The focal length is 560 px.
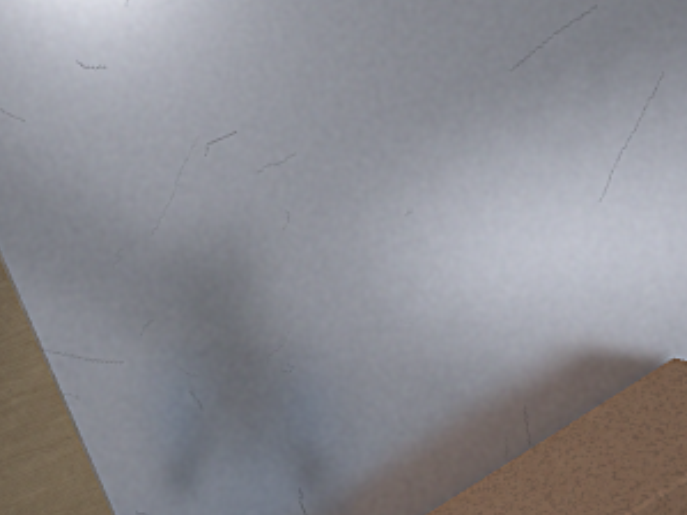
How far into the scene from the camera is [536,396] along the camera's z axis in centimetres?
19.5

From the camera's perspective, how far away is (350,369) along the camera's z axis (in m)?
0.18

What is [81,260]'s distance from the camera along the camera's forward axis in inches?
6.37

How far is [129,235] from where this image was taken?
166 mm
